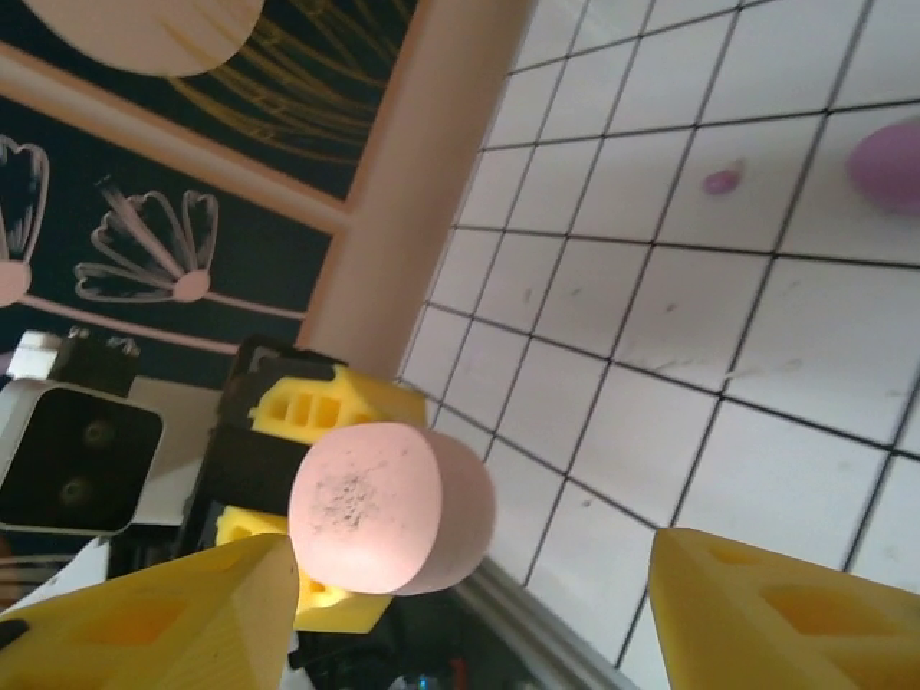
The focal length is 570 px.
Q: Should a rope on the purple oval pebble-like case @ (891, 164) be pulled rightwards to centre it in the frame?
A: no
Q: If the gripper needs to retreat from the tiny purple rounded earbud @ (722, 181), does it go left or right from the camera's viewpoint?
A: left
